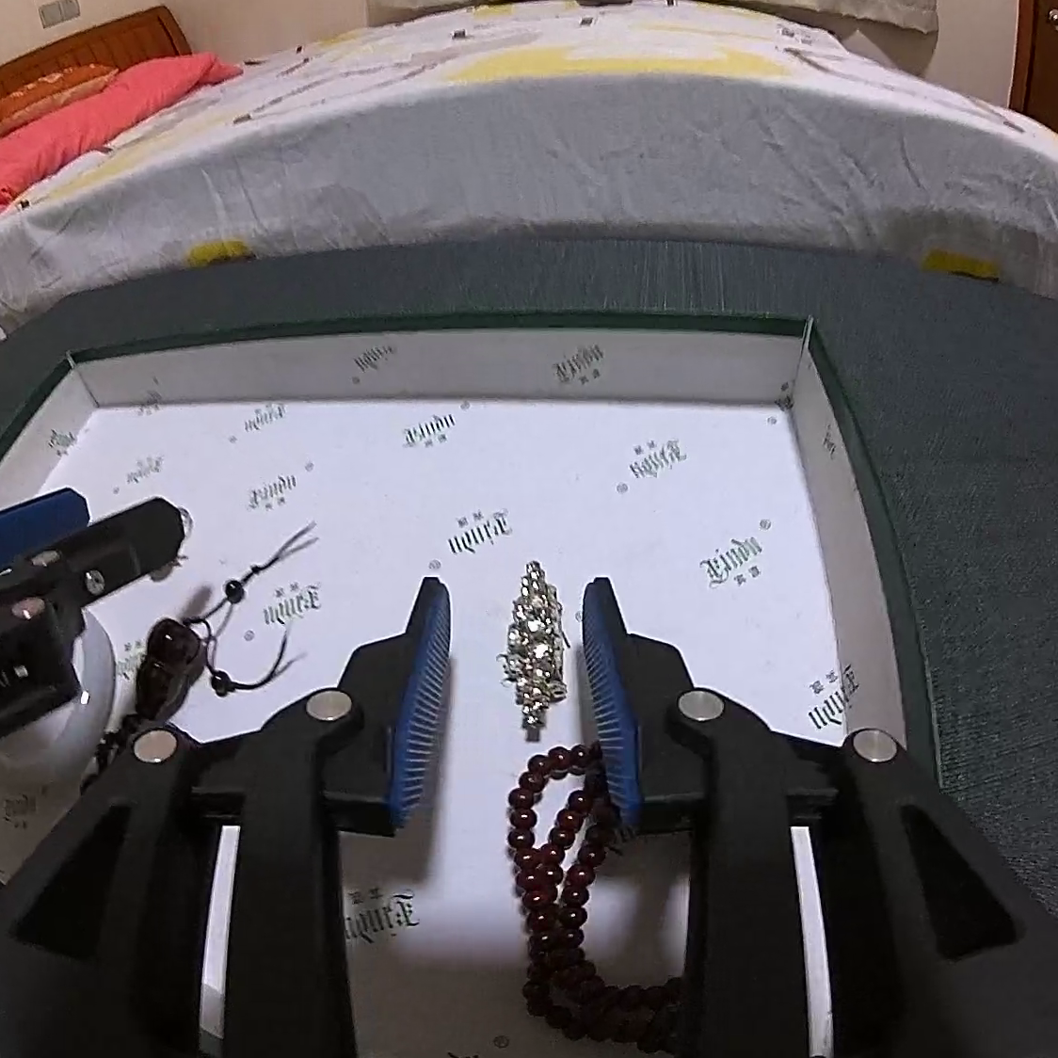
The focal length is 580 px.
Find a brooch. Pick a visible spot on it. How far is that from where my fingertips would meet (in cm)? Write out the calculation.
Where the fingertips would meet: at (521, 612), depth ≈ 12.9 cm
Brooch: at (537, 647), depth ≈ 13.9 cm
Forward = object depth - fingertip depth = 13.9 - 12.9 = 1.0 cm
Right of the fingertips ≈ 0.4 cm
Down from the fingertips ≈ 1.2 cm
Total distance = √(forward² + right² + down²) = √(1.0² + 0.4² + 1.2²) = 1.6 cm
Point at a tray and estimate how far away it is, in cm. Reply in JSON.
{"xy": [825, 449], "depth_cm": 15.2}
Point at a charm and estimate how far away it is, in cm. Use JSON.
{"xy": [170, 665], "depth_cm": 13.5}
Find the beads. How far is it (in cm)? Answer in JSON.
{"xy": [575, 873], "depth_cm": 9.4}
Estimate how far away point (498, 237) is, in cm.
36.3
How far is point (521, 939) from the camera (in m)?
0.090
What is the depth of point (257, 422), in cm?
21.6
